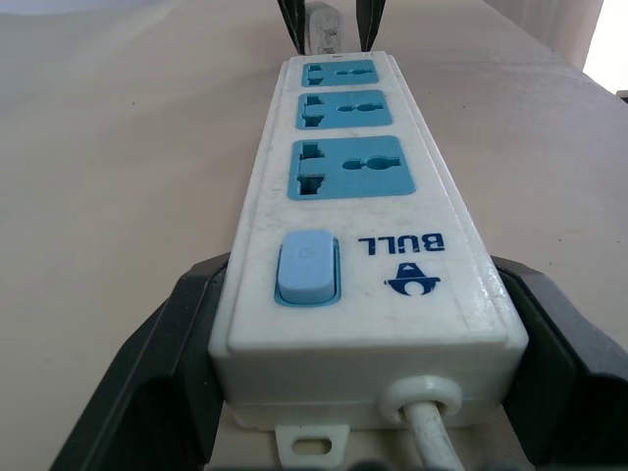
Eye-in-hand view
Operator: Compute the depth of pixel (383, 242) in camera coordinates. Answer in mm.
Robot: Approximately 82 millimetres
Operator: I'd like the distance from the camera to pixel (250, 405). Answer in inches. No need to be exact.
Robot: Approximately 3 inches
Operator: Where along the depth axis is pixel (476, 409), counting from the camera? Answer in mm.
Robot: Approximately 75 millimetres
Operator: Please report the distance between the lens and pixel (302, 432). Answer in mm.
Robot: Approximately 79 millimetres
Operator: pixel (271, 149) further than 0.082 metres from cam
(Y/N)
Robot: Y
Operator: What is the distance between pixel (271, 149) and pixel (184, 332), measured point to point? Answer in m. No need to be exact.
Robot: Approximately 0.07 metres
